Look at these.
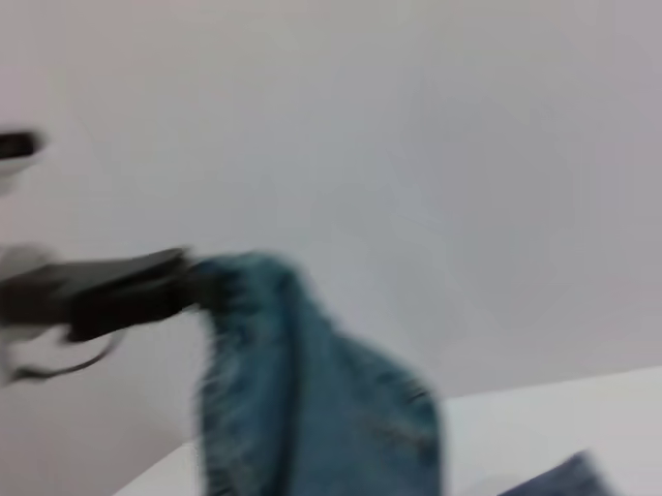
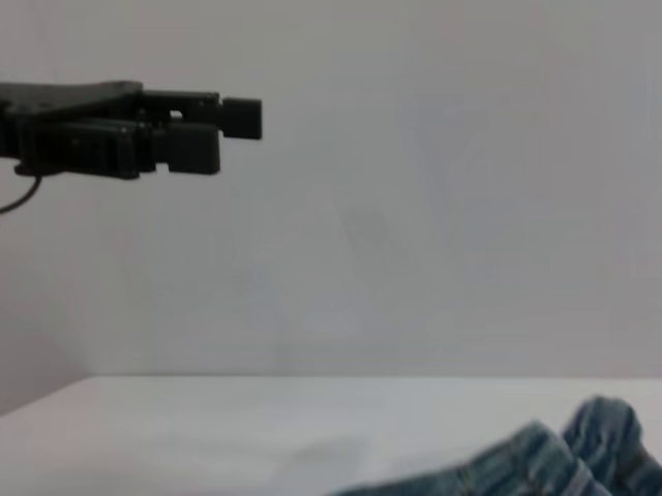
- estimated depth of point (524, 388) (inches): 19.1
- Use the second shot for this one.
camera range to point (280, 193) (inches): 21.9
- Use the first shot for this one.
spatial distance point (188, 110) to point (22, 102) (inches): 9.5
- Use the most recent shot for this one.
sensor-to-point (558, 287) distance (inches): 18.1
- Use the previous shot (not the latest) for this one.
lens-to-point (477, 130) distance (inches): 19.8
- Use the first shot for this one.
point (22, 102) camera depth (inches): 29.0
